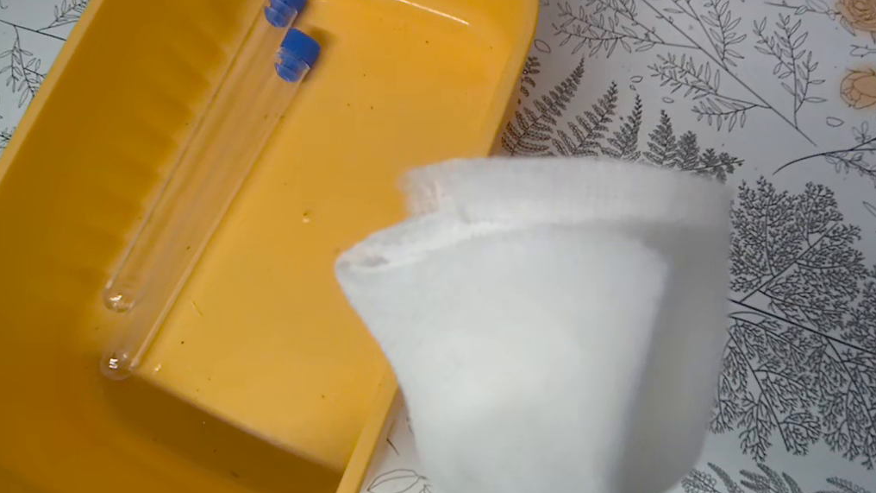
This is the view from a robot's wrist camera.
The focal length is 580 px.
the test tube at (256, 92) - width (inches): 1.2
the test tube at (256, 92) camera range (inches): 10.8
